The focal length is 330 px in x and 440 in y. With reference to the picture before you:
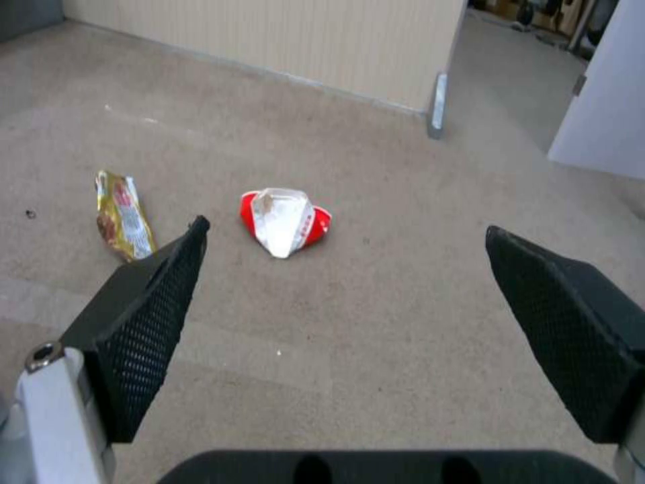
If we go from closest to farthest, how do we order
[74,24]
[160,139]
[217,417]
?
1. [217,417]
2. [160,139]
3. [74,24]

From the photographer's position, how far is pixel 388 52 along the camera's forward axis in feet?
3.381

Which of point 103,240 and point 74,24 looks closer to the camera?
point 103,240

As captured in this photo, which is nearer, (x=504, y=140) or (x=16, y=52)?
(x=16, y=52)

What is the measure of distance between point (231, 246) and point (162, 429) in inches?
9.63

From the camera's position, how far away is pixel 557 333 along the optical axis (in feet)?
0.285

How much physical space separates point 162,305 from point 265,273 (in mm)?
427

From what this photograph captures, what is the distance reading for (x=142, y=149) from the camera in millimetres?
686

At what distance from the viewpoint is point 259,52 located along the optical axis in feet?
3.524

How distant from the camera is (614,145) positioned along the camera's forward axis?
0.993 meters

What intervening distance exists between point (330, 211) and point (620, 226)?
29.94 inches

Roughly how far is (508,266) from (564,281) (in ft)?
0.074

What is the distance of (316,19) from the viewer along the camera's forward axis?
1014 millimetres

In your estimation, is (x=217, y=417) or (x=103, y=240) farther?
(x=103, y=240)

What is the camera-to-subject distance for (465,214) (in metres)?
0.734

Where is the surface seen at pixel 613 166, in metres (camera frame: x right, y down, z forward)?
(0.915, -0.178, 1.025)

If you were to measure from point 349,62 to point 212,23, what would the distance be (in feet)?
1.472

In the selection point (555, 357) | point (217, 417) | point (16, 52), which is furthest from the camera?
point (16, 52)

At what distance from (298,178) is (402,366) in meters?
0.388

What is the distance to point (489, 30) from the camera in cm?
271.0

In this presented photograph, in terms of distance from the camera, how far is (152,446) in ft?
1.099

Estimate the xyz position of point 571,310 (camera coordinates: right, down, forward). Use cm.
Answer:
(6.2, 1.3, 8.1)

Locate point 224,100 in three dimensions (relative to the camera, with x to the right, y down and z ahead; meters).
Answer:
(-0.274, -0.293, 0.908)
